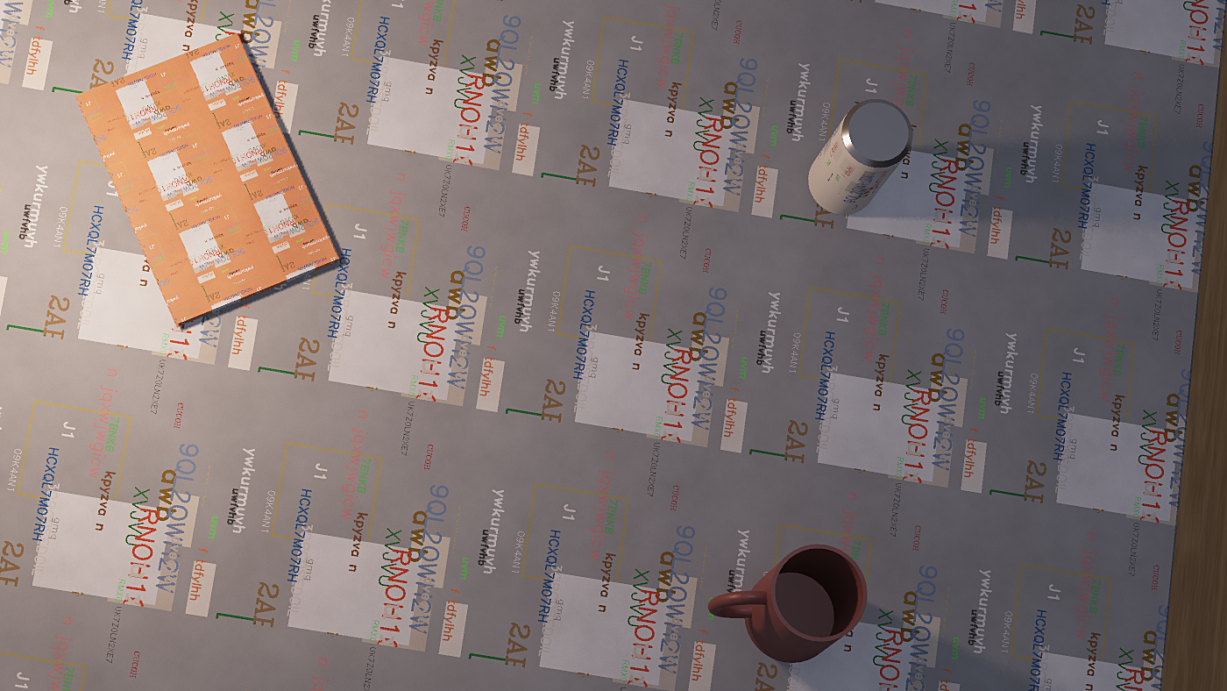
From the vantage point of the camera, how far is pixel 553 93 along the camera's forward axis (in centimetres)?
253.9

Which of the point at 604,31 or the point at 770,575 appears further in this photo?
the point at 604,31

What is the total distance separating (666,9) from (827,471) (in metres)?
0.38

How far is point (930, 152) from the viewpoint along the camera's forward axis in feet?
8.44

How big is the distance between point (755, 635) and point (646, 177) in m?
0.36

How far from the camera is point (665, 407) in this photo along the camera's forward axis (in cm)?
249.3

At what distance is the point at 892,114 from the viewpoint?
2.43m

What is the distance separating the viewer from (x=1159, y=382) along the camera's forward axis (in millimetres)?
2553

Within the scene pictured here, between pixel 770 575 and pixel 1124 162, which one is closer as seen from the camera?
pixel 770 575

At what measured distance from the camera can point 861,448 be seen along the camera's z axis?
250.7 cm

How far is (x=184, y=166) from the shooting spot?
2474 mm

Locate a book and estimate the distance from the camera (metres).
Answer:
(207, 179), 2.474 metres

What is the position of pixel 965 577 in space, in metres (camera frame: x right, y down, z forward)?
(0.265, 0.175, 2.494)

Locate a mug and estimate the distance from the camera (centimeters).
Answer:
(799,603), 246.7 centimeters

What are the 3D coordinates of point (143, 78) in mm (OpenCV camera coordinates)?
(-353, -200, 2486)

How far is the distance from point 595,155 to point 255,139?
0.26m

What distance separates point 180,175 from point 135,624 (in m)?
0.34

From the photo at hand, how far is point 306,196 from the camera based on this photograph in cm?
248.2
